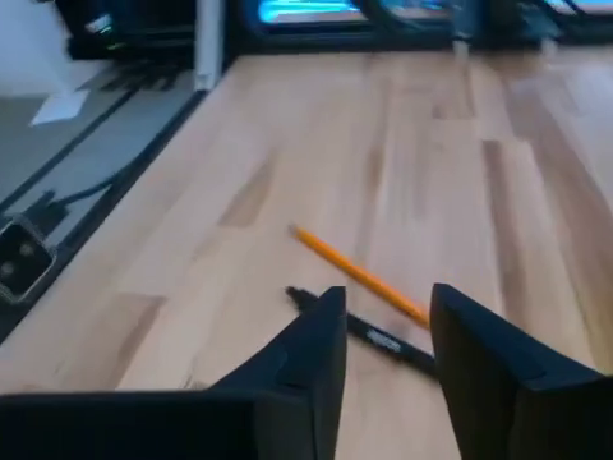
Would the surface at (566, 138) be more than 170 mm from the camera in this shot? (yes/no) yes
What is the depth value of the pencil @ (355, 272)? 276 mm
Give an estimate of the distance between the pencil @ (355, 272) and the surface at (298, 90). 303 mm
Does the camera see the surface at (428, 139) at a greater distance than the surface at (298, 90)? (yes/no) no
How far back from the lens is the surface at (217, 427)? 36 mm
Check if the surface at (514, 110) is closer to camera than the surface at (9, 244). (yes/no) no
